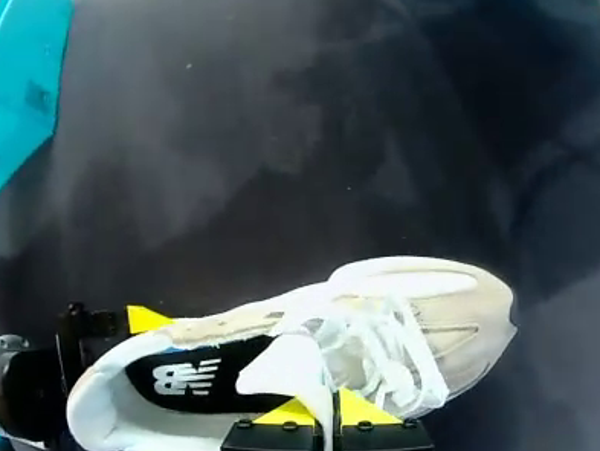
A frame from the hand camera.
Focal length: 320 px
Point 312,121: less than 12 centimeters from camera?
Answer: No.
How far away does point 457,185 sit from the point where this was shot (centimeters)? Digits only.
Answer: 22.1
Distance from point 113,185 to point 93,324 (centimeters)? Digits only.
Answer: 13.4
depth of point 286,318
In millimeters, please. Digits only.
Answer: 138
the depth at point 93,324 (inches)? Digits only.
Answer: 8.2
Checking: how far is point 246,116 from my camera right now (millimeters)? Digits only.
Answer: 257
